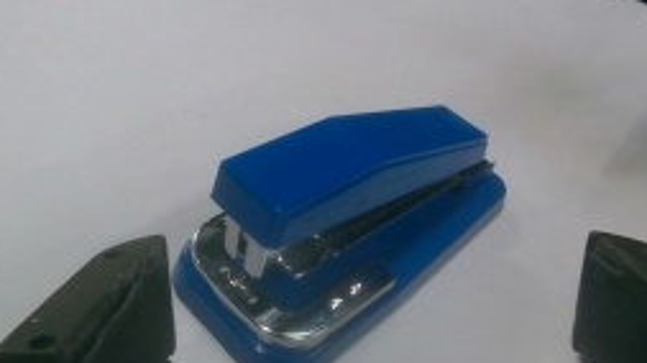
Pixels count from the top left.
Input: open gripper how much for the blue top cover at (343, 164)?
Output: 28 mm
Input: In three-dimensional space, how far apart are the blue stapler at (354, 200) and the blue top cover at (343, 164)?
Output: 11 mm
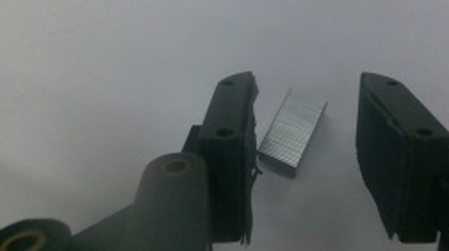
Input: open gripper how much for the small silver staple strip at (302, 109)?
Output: 12 mm
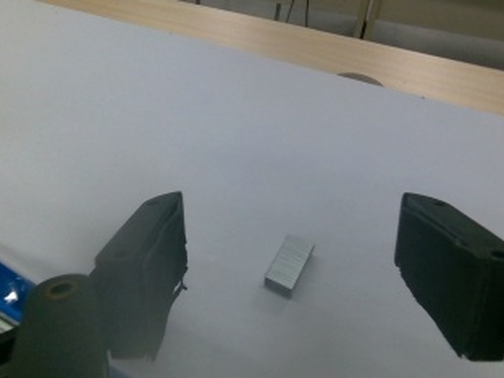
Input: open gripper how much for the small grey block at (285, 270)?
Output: 12 mm
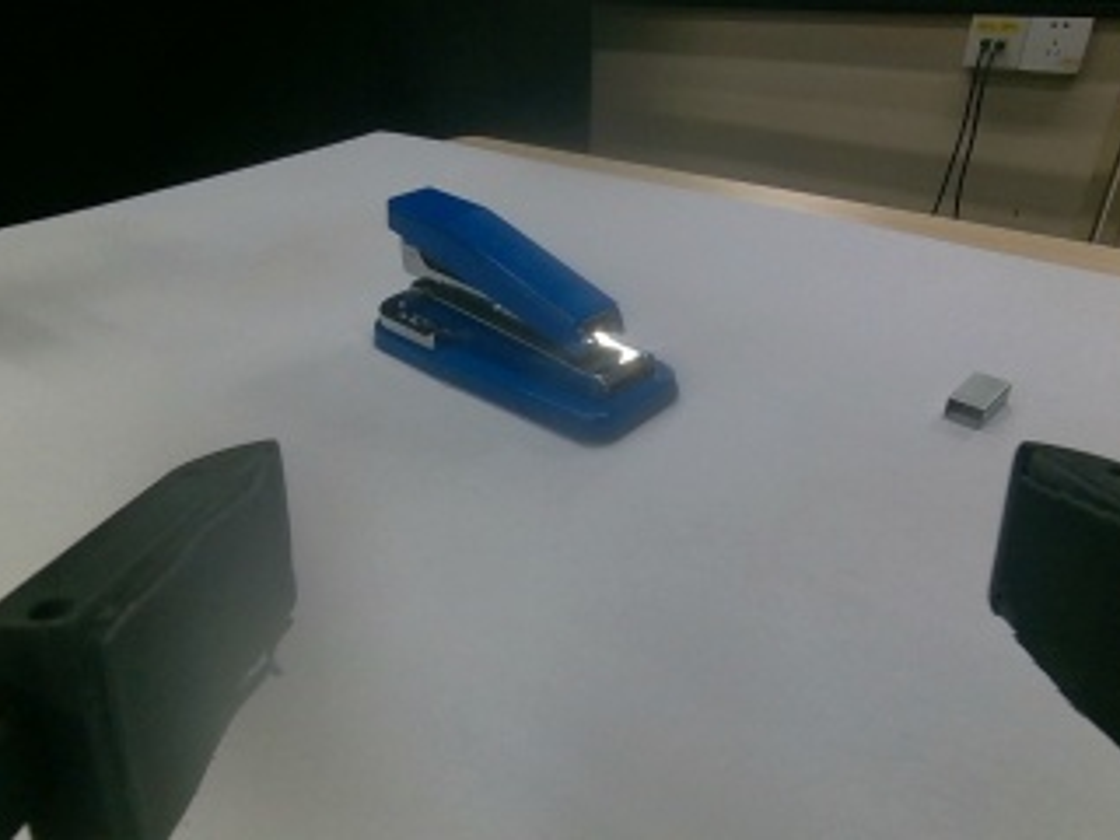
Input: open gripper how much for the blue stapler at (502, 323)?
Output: 56 mm
